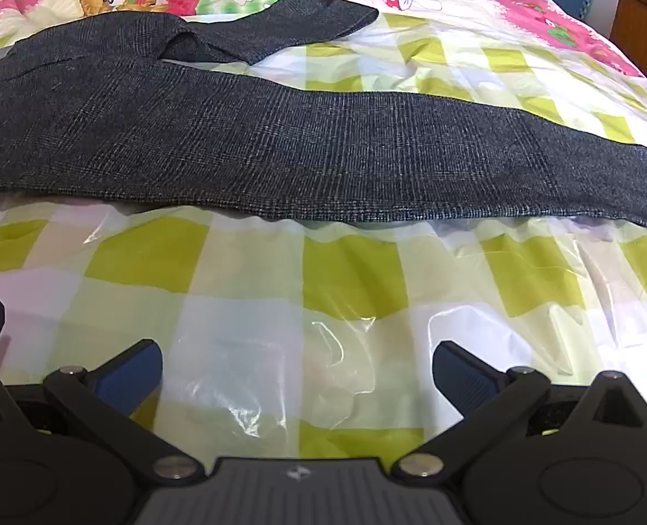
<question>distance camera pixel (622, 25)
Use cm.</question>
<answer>The distance from the camera to pixel (622, 25) is 109.5 cm.</answer>
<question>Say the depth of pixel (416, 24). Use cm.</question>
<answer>Pixel (416, 24) appears at a camera distance of 50.8 cm.</answer>
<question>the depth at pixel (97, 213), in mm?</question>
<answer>From the viewpoint of this photo, pixel (97, 213) is 235 mm away.</answer>
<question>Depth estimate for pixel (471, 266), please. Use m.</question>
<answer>The distance between the lens and pixel (471, 266) is 0.221 m.</answer>
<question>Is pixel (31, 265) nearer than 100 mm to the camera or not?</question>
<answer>Nope.</answer>
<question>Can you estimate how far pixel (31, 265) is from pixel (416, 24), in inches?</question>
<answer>The real-world distance between pixel (416, 24) and pixel (31, 265) is approximately 21.5 in.</answer>
